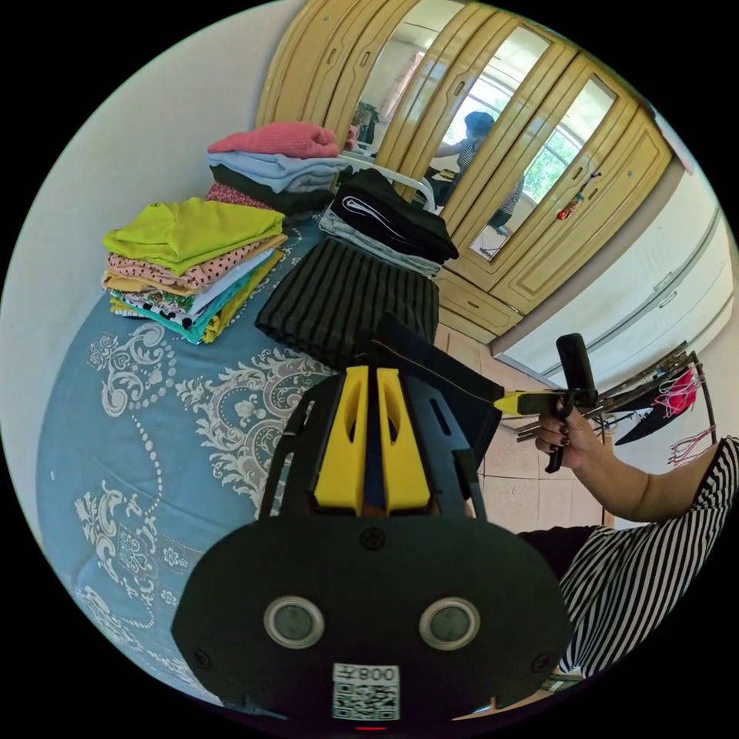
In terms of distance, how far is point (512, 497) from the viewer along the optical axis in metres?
1.30

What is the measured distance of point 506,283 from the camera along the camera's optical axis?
4.184 ft

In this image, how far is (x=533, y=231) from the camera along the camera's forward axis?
35.21 inches

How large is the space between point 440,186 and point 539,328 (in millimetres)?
1264

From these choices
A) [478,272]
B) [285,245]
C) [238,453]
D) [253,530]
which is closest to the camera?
[253,530]

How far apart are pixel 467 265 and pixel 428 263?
780 mm

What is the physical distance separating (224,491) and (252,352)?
0.33m

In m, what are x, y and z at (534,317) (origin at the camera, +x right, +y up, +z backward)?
(1.283, 0.477, -1.419)

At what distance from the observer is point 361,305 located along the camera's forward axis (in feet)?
1.74

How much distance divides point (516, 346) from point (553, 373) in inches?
29.57

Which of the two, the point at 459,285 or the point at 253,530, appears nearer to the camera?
the point at 253,530

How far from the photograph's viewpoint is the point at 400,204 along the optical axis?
0.59 metres

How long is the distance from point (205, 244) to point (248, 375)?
0.30m

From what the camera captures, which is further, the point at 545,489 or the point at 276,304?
the point at 545,489

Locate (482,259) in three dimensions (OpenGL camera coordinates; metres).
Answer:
(0.687, 0.749, -1.165)

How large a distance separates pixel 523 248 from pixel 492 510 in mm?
1753

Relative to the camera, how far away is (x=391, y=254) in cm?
65.3

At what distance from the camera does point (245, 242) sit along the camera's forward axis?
15.29 inches

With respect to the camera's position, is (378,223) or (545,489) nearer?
(378,223)

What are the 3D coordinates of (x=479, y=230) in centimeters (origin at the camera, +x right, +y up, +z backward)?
(61.7, 85.9, -100.9)

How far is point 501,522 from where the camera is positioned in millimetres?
1189

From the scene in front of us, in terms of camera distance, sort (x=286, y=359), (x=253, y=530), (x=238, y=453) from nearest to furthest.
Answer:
(x=253, y=530), (x=238, y=453), (x=286, y=359)

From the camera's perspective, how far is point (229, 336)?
18.73 inches
